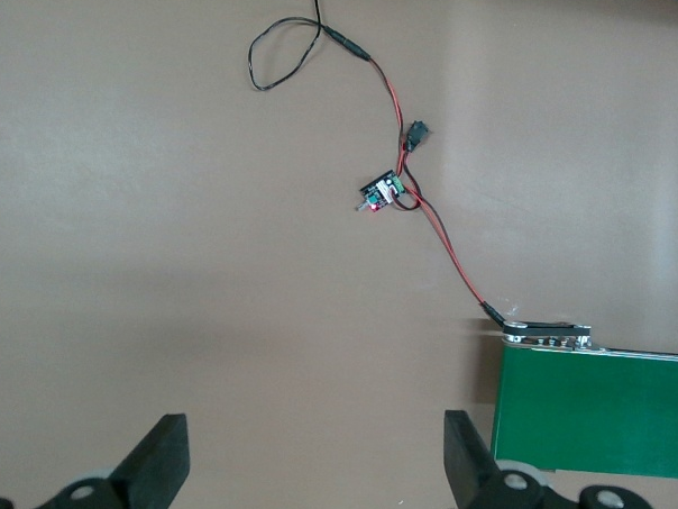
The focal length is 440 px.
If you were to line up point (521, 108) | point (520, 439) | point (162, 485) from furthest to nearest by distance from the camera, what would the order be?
1. point (521, 108)
2. point (520, 439)
3. point (162, 485)

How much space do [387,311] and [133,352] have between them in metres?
0.347

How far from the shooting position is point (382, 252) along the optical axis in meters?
0.578

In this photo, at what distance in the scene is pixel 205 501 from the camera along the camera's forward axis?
0.601 meters

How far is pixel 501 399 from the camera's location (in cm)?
52.7

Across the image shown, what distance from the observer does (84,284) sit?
1.902ft

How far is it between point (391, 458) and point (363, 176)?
1.274 feet

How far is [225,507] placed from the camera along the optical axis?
1.975ft

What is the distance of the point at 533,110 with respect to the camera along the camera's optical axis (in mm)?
565

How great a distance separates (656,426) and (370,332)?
1.213 ft

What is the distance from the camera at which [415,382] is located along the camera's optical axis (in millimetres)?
591

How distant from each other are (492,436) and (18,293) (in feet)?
2.115

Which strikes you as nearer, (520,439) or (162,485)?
(162,485)

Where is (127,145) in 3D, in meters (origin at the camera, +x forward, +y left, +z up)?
(0.567, 0.275, 0.142)

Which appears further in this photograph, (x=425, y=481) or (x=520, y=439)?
(x=425, y=481)

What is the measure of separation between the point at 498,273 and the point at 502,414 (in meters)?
0.179

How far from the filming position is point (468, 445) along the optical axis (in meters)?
0.123

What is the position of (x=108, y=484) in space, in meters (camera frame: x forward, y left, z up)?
(0.108, 0.058, -0.058)

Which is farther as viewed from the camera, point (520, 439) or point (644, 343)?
point (644, 343)

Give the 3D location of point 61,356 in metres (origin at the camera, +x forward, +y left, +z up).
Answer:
(0.586, 0.374, -0.138)

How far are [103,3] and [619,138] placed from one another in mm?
689

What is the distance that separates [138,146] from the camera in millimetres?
567

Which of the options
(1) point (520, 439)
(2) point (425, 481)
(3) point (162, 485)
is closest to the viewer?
(3) point (162, 485)
